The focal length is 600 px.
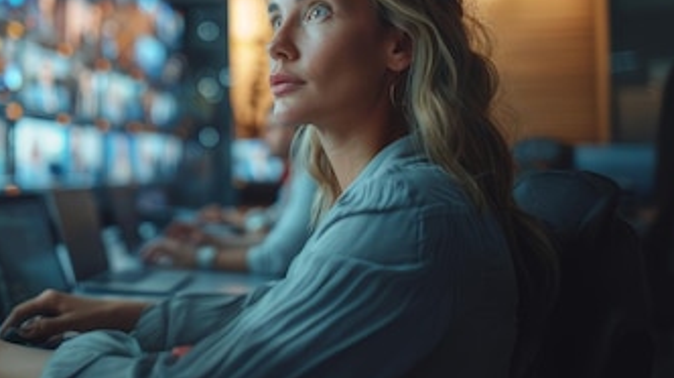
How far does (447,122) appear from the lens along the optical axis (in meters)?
0.86

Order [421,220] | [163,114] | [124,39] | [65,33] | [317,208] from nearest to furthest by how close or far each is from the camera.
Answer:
[421,220]
[317,208]
[65,33]
[124,39]
[163,114]

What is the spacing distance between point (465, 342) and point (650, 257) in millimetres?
1854

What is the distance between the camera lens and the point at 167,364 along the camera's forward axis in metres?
0.67

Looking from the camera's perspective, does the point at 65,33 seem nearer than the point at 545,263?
No

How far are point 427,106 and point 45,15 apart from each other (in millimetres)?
2062

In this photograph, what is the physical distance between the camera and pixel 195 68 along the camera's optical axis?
4.40 m

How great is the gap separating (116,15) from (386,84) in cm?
268

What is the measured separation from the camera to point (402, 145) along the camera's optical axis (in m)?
0.88

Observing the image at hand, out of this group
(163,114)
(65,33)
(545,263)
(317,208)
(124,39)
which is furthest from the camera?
(163,114)

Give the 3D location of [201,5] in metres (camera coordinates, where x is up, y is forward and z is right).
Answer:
(1.37, 4.39, -1.01)

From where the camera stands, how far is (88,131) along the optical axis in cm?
279

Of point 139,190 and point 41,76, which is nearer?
point 41,76

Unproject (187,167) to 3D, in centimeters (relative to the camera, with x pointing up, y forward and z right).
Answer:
(16, 428, -109)

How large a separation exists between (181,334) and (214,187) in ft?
11.3

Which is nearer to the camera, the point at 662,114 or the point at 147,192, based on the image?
the point at 662,114

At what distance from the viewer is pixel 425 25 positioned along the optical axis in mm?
904

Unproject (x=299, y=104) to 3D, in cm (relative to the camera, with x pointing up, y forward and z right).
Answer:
(13, 95, -6)

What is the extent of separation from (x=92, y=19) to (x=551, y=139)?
8.65 feet

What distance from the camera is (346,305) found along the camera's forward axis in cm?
63

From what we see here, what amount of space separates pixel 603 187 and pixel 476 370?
35cm

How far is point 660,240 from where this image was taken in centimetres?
224

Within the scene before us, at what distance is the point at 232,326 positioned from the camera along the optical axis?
675 millimetres
